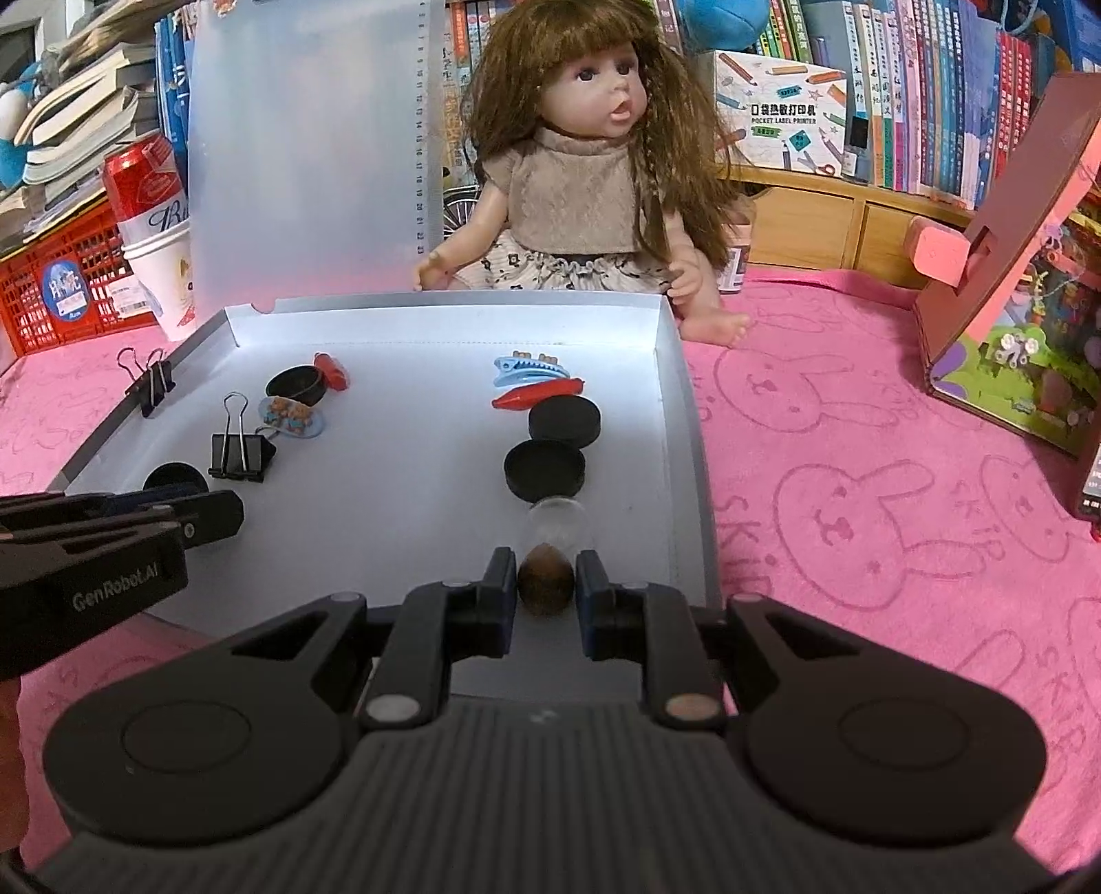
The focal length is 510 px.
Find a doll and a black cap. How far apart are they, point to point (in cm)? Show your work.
Doll: at (594, 131), depth ~ 26.4 cm
Black cap: at (563, 417), depth ~ 23.5 cm
Gap in the image plane ~ 17.3 cm
Depth gap = 26.4 - 23.5 = 2.9 cm
Distance = sqrt(gap in the image plane**2 + depth gap**2) = sqrt(17.3**2 + 2.9**2) = 17.5 cm
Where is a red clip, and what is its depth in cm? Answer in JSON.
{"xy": [334, 377], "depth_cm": 26.4}
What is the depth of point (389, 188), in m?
0.314
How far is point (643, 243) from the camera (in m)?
0.302
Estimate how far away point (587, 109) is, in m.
0.250
